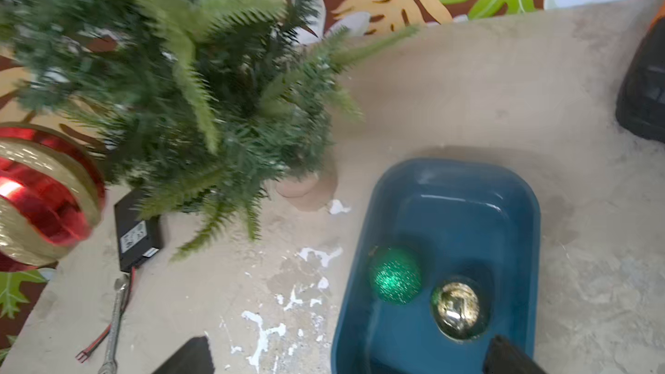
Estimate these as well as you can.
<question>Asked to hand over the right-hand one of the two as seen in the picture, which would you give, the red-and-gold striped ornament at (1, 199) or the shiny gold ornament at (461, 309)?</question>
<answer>the shiny gold ornament</answer>
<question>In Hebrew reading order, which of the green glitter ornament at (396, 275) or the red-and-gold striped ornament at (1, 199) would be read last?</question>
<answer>the red-and-gold striped ornament</answer>
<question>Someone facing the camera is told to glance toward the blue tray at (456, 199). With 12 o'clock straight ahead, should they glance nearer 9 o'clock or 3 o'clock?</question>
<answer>9 o'clock</answer>
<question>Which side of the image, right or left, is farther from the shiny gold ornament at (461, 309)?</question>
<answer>left</answer>
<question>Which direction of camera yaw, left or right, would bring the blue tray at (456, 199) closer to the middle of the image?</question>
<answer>right</answer>
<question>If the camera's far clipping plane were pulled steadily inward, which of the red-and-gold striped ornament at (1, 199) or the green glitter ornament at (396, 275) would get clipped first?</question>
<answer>the green glitter ornament</answer>
